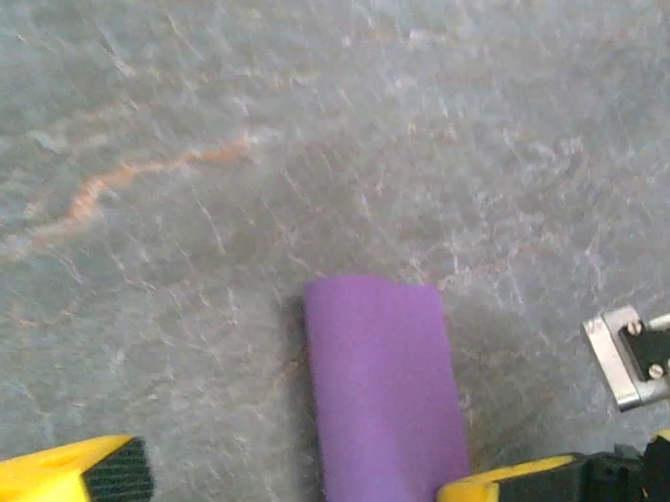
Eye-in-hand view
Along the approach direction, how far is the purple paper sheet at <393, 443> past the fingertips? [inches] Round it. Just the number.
4
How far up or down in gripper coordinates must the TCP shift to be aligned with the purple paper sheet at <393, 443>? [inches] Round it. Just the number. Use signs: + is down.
4
